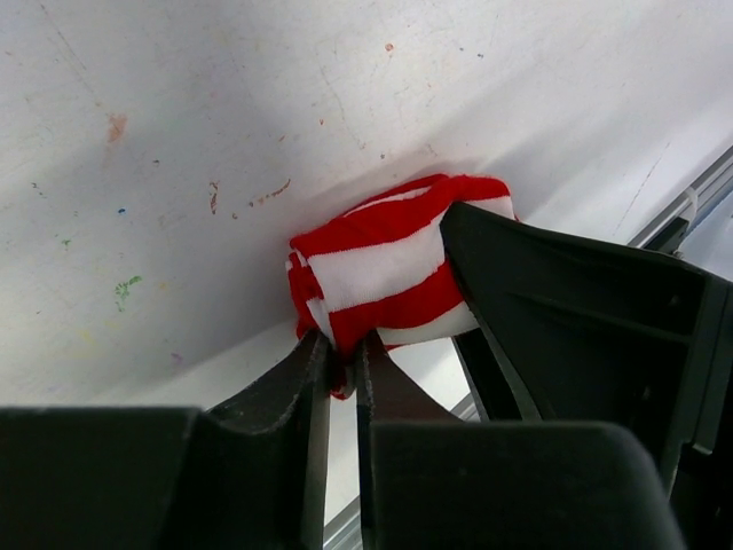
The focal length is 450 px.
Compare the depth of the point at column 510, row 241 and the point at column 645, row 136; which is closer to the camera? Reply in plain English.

The point at column 510, row 241, I think.

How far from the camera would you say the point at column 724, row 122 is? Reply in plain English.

It's roughly 34.6cm from the lens.

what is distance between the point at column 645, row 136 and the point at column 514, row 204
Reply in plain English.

Around 12.2cm, point to point.

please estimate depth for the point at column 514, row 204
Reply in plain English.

Somewhere near 20.9cm.

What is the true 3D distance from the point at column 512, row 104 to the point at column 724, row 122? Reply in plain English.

Around 29.2cm, point to point.

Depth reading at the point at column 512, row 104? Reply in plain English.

16.8cm from the camera.

